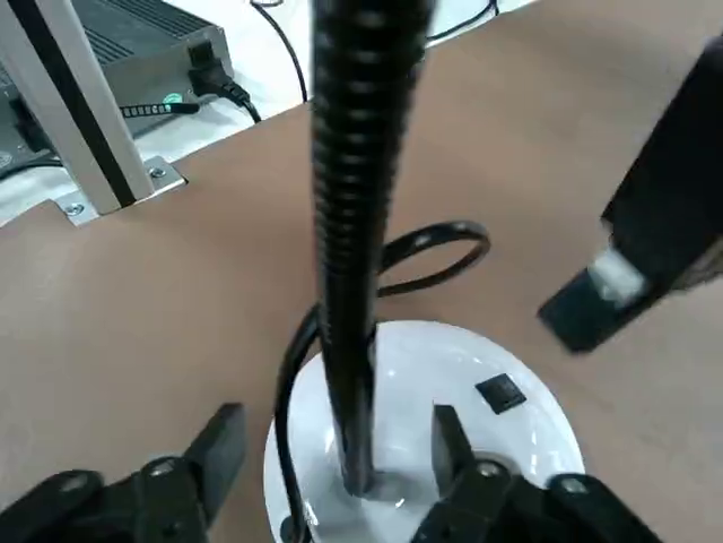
Prompt: how far to strafe and how far to raise or lower to aim at the black box @ (148,52)
Roughly is fine.
Response: left 177 millimetres, up 212 millimetres

Prompt: How far does the metal post @ (68,113) sit from the gripper fingertips? Roughly is fine.
Response: 239 millimetres

Prompt: How far does the arm still need to advance before the fingertips are even with the black box @ (148,52)? Roughly is fine.
Response: 236 millimetres

